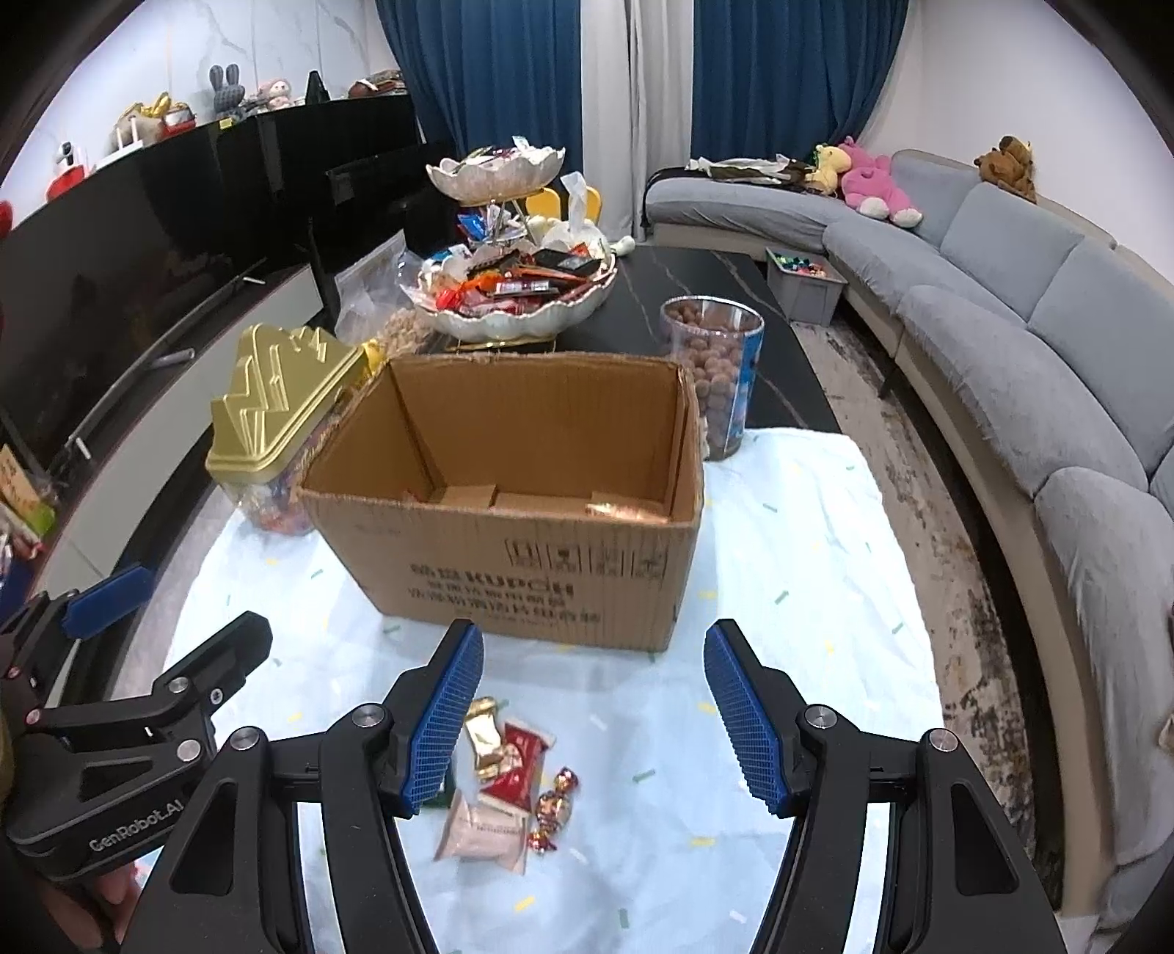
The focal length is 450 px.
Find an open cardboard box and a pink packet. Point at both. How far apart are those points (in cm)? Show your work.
Open cardboard box: at (513, 557), depth ≈ 23.6 cm
Pink packet: at (484, 830), depth ≈ 20.6 cm
Difference in the image plane ≈ 16.1 cm
Depth difference = 23.6 - 20.6 = 3.0 cm
Distance = √(difference in the image plane² + depth difference²) = √(16.1² + 3.0²) = 16.4 cm
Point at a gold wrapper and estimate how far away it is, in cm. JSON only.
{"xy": [484, 734], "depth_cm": 27.2}
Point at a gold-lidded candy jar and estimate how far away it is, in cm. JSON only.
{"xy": [279, 412], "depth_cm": 34.7}
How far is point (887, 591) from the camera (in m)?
0.332
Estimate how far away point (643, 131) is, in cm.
177.9
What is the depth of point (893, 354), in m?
1.094
